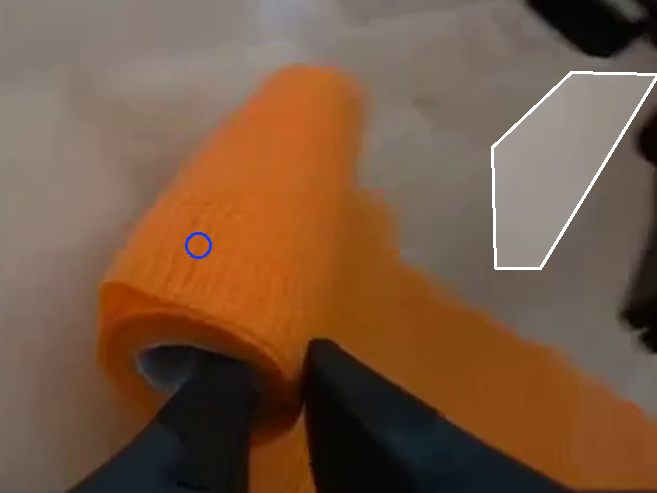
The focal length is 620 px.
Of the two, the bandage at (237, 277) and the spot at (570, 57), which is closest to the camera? the bandage at (237, 277)
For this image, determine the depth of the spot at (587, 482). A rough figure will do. 21 cm
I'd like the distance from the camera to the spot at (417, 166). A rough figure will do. 25 cm
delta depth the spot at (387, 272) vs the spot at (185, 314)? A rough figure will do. 11 cm
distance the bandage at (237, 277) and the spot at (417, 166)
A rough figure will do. 16 cm
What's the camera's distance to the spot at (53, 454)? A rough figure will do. 11 cm
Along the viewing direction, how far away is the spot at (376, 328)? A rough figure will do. 19 cm
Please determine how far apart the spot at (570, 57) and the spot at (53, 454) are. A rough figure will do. 42 cm
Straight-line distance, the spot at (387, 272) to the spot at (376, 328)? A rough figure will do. 2 cm
